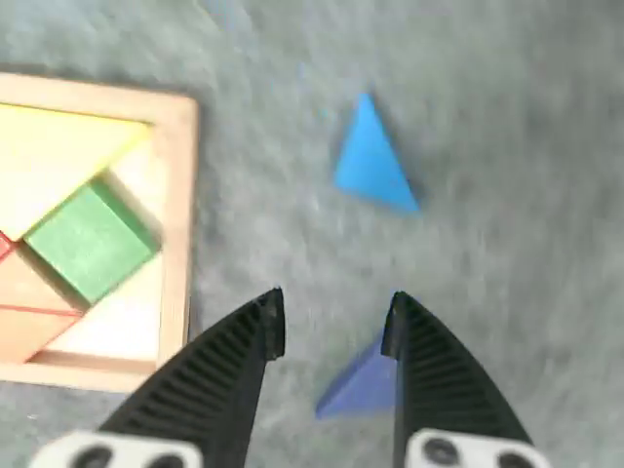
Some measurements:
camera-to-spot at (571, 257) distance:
180 millimetres
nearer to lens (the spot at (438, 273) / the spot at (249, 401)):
The spot at (249, 401)
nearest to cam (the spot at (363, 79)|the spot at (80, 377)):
The spot at (363, 79)
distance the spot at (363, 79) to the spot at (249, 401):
114 millimetres
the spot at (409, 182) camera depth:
170 millimetres
